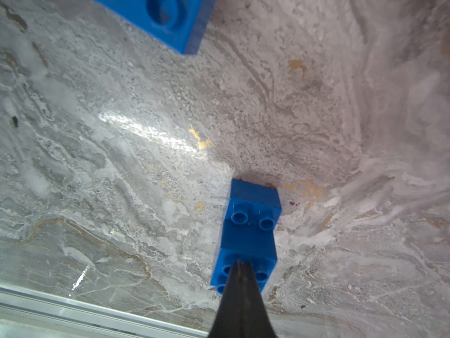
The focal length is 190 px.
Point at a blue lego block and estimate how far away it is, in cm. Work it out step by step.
Location: (246, 243)
Edge pixels: (220, 234), (275, 247)
Size in the image = √((275 − 220)² + (247 − 234)²) = 57 px
Actual size ≈ 3.2 cm
Depth = focal length × actual size / size in the image = 190 × 3.2 / 57 = 10.7 cm
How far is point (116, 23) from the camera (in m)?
0.09
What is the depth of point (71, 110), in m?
0.11
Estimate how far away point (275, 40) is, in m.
0.09
